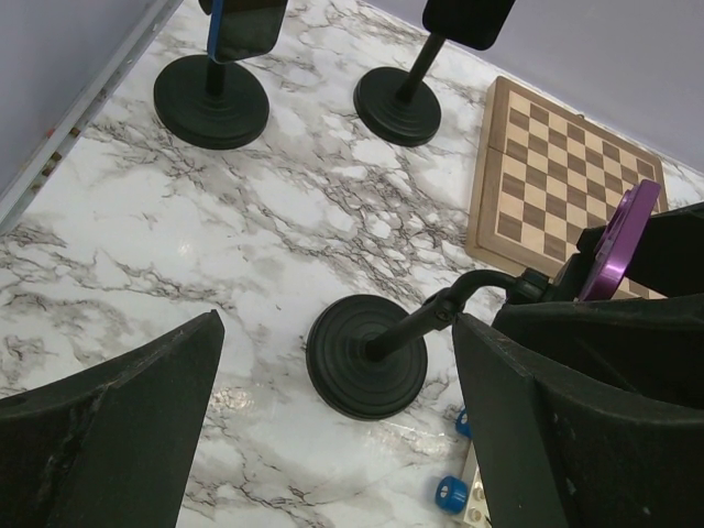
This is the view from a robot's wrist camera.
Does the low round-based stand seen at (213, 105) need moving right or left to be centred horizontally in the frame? right
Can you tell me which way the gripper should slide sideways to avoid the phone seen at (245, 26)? right
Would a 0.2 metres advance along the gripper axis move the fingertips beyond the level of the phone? nope
